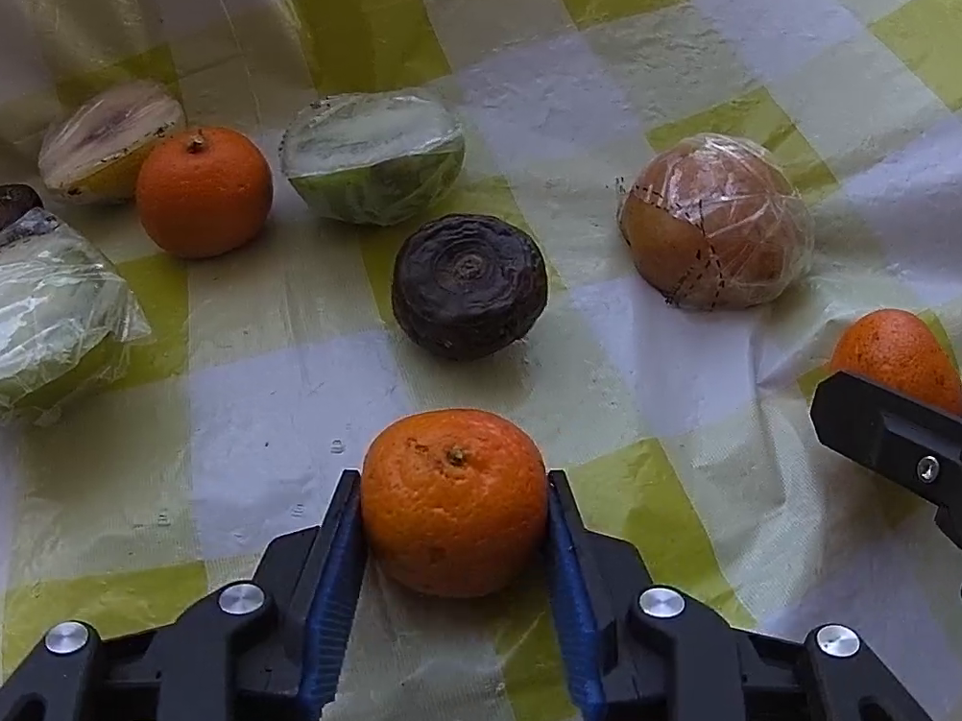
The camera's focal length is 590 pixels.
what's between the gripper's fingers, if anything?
an orange citrus fruit, like a mandarin, is between the fingers.

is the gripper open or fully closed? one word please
open

Can you estimate how wide the dark wrinkled fruit located at column 470, row 286 actually is in cm? Roughly is fine. Number only.
4

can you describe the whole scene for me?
several fruits and vegetables are spread out on a green and white checked cloth, including orange citrus fruits, a dark wrinkled round item and some cut pieces wrapped in clear plastic. a black gripper with blue-lined fingers reaches in from the bottom, and part of another black gripper or tool shows at the right edge.

